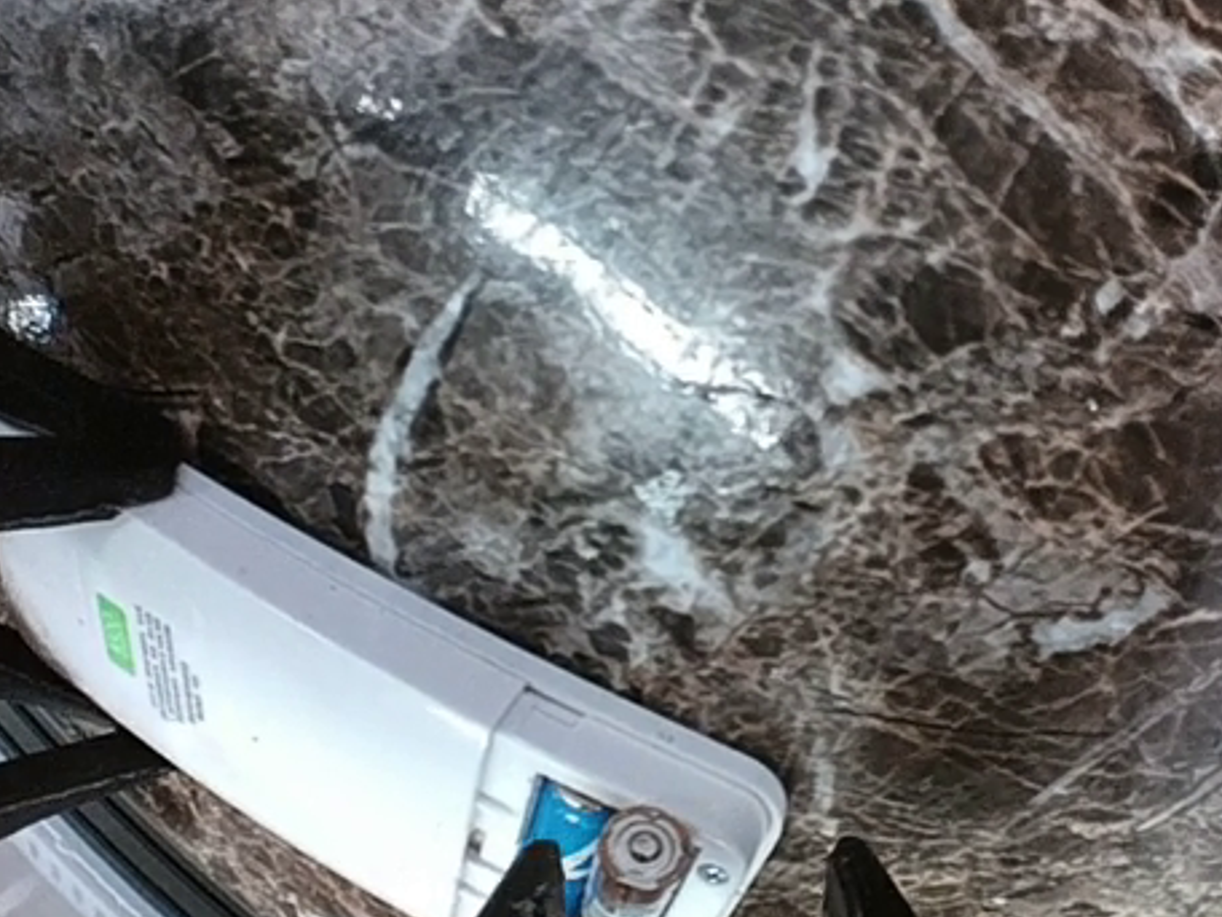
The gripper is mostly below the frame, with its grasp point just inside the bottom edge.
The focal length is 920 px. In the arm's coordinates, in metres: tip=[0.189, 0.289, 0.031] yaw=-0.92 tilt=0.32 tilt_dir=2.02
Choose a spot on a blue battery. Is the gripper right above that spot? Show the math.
Blue battery: at (569, 819)
Where the gripper would land: (710, 840)
Offset right in the picture ≈ -0.017 m
Offset up in the picture ≈ -0.001 m
Picture right, in the arm's axes = (cos(yaw), sin(yaw)) = (cos(-0.92), sin(-0.92)) = (0.606, -0.796)
Picture up, in the arm's axes = (-sin(yaw), cos(yaw)) = (0.796, 0.606)
Move = offset right × picture right + offset up × picture up = -0.017 × (0.606, -0.796) + (-0.001) × (0.796, 0.606) = (-0.011, 0.013) m
Target = tip + move = (0.189, 0.289) + (-0.011, 0.013) = (0.178, 0.302) m
Distance to move = √((-0.011)² + 0.013²) = 0.017 m
Lined up (within 0.02 m)? 0.017 < 0.02, so yes
